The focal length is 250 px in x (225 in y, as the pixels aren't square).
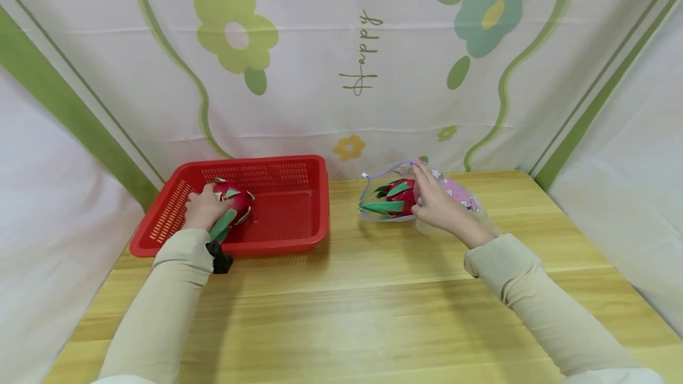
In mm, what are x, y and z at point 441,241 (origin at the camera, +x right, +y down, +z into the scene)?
(214, 119, 535)

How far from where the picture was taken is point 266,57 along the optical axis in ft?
1.365

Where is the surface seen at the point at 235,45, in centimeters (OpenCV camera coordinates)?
(-17.0, -26.1, 39.5)

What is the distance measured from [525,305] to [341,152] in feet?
1.504

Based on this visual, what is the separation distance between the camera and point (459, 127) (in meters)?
0.576

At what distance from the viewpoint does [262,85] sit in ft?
1.490

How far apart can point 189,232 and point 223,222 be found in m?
0.167

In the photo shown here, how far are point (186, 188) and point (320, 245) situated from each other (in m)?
0.345

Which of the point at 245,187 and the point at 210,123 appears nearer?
the point at 210,123

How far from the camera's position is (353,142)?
0.589 meters

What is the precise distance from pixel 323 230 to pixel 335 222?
14.7cm

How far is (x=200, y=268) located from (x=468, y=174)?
2.156 ft

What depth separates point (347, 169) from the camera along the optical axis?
25.32 inches

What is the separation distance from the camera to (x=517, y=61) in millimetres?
468

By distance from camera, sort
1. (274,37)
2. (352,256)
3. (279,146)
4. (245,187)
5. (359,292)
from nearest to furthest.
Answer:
(274,37) < (359,292) < (352,256) < (279,146) < (245,187)

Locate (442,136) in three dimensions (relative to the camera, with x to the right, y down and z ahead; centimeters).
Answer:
(24.3, -14.9, 59.5)

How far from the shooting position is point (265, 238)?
1.781ft

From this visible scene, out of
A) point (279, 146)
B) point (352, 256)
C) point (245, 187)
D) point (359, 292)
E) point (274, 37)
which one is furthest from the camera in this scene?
point (245, 187)

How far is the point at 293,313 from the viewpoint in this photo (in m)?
0.438

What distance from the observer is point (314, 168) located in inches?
23.61

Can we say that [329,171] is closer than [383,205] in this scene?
No

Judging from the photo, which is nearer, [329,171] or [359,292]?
[359,292]

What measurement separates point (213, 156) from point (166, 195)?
0.138 metres
